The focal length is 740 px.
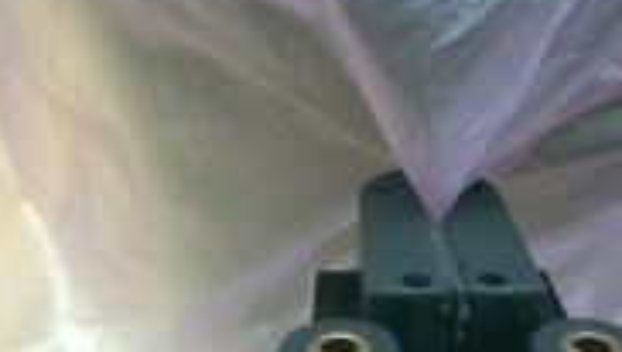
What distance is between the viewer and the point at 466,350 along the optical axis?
0.273 ft

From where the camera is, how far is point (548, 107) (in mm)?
109

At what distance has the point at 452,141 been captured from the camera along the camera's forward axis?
0.11 metres

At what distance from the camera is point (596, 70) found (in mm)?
108

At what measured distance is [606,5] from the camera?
100 mm

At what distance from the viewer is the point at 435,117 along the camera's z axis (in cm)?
10.7
